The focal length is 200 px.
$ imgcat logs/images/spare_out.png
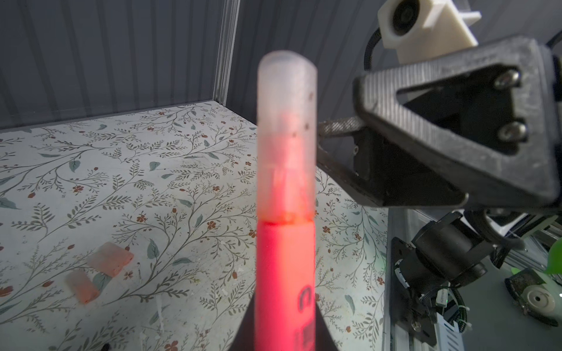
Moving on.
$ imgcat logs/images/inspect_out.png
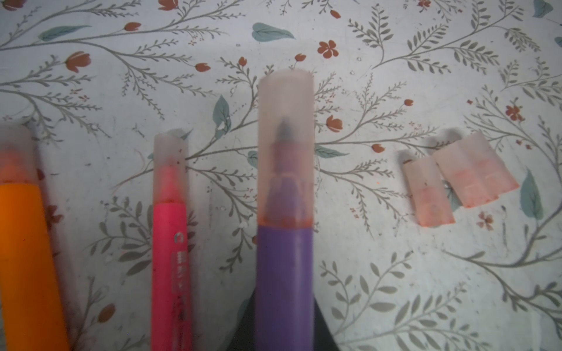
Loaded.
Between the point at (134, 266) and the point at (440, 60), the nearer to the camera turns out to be the point at (134, 266).
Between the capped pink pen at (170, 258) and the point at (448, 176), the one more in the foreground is the capped pink pen at (170, 258).
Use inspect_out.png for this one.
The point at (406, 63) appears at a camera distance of 15.0 centimeters.
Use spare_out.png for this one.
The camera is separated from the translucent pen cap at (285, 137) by 5.0 centimeters.
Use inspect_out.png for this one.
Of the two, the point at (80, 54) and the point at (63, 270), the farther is the point at (80, 54).
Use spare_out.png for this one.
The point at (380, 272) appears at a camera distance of 38.8 centimeters.
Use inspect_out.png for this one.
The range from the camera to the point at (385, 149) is 12.7 centimeters.
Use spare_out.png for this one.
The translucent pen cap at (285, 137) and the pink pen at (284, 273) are 3.2 centimeters apart.
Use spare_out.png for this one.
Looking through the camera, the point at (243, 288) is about 28.4 centimeters away.
